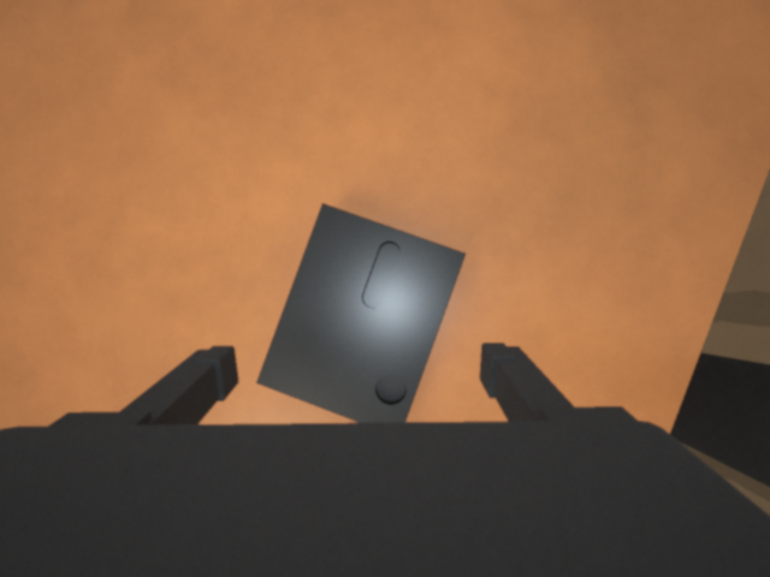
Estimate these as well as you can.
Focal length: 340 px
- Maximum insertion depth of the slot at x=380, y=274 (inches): 0.3
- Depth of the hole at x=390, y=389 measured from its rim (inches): 0.3
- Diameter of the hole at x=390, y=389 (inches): 0.8
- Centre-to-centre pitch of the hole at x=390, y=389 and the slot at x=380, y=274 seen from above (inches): 2.8
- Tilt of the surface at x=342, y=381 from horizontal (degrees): 0
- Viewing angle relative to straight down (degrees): 3
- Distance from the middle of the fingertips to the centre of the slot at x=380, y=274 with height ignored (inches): 1.7
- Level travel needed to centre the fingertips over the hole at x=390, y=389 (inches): 1.2
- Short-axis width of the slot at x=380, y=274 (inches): 0.5
